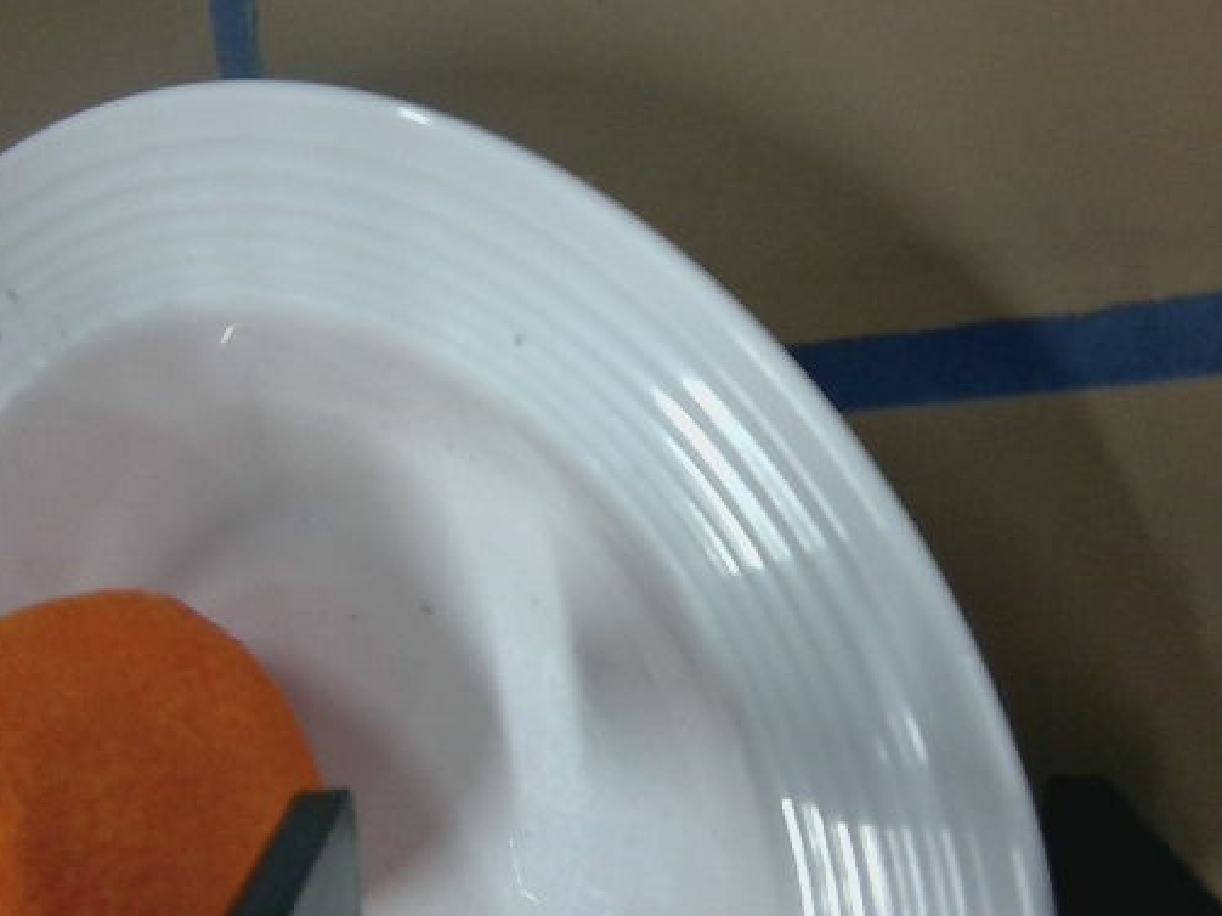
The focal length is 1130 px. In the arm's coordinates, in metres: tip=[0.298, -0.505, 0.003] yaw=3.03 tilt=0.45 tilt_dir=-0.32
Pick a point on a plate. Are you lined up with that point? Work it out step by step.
Plate: pixel (300, 358)
Where the gripper would land: (693, 807)
Offset right in the picture ~ -0.054 m
Offset up in the picture ~ 0.064 m
Picture right, in the arm's axes = (cos(yaw), sin(yaw)) = (cos(3.03), sin(3.03)) = (-0.994, 0.111)
Picture up, in the arm's axes = (-sin(yaw), cos(yaw)) = (-0.111, -0.994)
Move = offset right * picture right + offset up * picture up = -0.054 * (-0.994, 0.111) + 0.064 * (-0.111, -0.994) = (0.047, -0.070) m
New position = tip + move = (0.298, -0.505) + (0.047, -0.070) = (0.345, -0.575) m
Length of the move = sqrt(0.047**2 + (-0.070)**2) = 0.084 m
Lined up (within 0.02 m)? 0.084 >= 0.02, so no
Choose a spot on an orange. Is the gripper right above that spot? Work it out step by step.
Orange: pixel (66, 778)
Where the gripper would land: (693, 807)
Offset right in the picture ~ -0.067 m
Offset up in the picture ~ 0.011 m
Picture right, in the arm's axes = (cos(yaw), sin(yaw)) = (cos(3.03), sin(3.03)) = (-0.994, 0.111)
Picture up, in the arm's axes = (-sin(yaw), cos(yaw)) = (-0.111, -0.994)
Move = offset right * picture right + offset up * picture up = -0.067 * (-0.994, 0.111) + 0.011 * (-0.111, -0.994) = (0.065, -0.018) m
New position = tip + move = (0.298, -0.505) + (0.065, -0.018) = (0.363, -0.523) m
Length of the move = sqrt(0.065**2 + (-0.018)**2) = 0.067 m
Lined up (within 0.02 m)? 0.067 >= 0.02, so no
